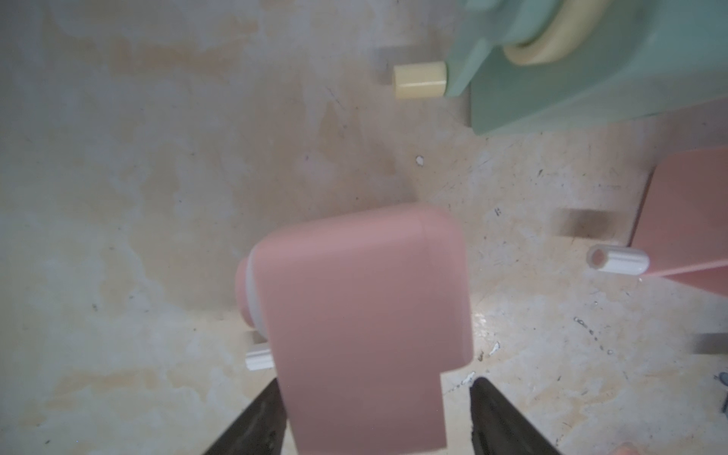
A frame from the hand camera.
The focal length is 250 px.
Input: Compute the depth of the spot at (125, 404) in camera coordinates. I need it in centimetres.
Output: 13.0 centimetres
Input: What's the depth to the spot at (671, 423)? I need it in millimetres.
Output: 161 millimetres
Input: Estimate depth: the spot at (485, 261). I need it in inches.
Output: 5.0 inches
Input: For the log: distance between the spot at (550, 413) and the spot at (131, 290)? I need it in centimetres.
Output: 23.2 centimetres
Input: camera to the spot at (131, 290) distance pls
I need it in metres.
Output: 0.118 metres
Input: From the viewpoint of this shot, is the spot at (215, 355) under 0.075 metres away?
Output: no
